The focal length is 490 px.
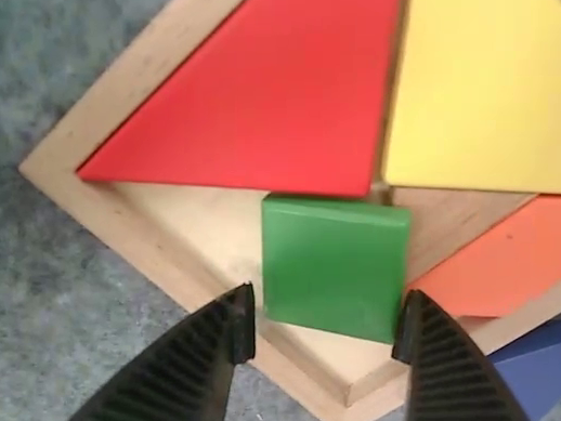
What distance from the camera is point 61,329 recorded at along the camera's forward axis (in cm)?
14.6

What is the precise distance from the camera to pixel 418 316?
109 mm

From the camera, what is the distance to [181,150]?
0.11 meters

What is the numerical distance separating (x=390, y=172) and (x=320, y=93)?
0.02 meters

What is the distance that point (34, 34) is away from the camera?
0.11 meters

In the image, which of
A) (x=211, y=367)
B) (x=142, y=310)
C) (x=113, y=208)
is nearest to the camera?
(x=211, y=367)

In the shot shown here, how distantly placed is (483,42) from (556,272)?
6.1 centimetres

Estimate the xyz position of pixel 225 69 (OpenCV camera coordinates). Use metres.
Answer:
(-0.011, -0.029, 0.103)

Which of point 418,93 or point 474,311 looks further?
point 474,311

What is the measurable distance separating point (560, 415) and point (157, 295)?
5.27 inches

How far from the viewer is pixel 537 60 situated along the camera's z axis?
3.98 inches

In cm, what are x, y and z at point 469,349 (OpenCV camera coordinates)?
(3.8, 2.8, 9.9)

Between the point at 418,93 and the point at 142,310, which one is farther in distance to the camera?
the point at 142,310

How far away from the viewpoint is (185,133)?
109 millimetres

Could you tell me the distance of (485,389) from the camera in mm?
89

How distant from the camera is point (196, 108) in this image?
0.11 metres

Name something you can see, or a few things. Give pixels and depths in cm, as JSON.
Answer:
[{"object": "yellow triangle", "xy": [493, 84], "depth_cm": 10.3}, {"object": "green square", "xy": [338, 267], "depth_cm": 11.8}, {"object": "red triangle", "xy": [277, 84], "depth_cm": 10.4}, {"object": "square wooden tray", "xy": [158, 235], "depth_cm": 12.7}]

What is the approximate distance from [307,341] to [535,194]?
0.07m
